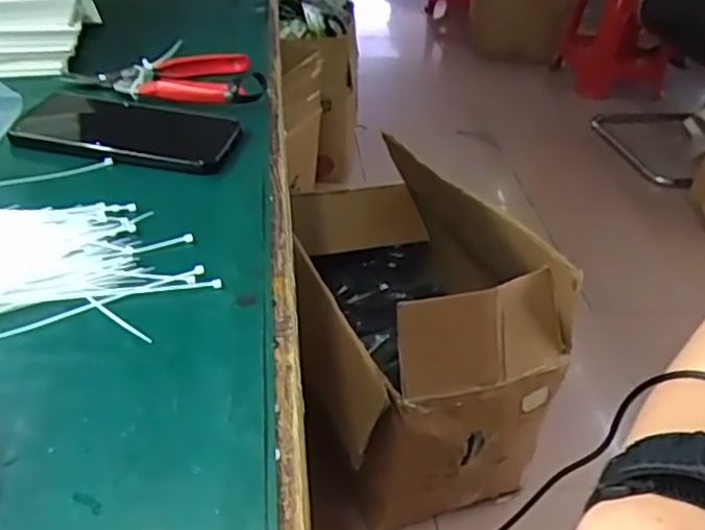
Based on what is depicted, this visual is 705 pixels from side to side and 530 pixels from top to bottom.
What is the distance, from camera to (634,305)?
1.738m

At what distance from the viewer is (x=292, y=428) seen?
12.29 inches

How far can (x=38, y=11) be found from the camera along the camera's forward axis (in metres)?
0.571

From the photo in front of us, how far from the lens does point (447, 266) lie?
4.581 ft

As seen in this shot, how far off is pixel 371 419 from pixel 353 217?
1.611 ft

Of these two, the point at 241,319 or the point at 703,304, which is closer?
the point at 241,319

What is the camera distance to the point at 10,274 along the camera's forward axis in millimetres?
365

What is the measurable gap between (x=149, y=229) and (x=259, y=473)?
0.192 metres

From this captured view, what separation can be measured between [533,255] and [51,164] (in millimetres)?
1007

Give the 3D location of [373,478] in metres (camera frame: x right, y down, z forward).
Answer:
(0.032, 0.321, 1.034)

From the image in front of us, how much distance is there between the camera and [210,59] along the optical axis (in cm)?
62.1

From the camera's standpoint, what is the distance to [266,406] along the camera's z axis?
32.0 centimetres

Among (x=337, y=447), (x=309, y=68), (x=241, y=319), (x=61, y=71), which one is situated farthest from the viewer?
(x=309, y=68)

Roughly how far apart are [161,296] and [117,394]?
70 mm

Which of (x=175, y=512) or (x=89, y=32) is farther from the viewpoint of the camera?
(x=89, y=32)

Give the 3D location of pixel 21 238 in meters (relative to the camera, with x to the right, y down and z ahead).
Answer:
(-0.186, -0.015, 0.386)

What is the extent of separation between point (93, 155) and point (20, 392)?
0.221 metres

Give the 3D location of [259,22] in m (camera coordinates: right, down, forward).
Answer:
(-0.112, -0.290, 0.823)

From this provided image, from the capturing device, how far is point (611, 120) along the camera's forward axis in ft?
8.514

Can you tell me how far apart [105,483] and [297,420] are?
0.278 feet

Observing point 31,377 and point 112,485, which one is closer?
point 112,485

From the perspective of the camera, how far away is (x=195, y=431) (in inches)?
11.99

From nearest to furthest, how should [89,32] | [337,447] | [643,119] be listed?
1. [89,32]
2. [337,447]
3. [643,119]
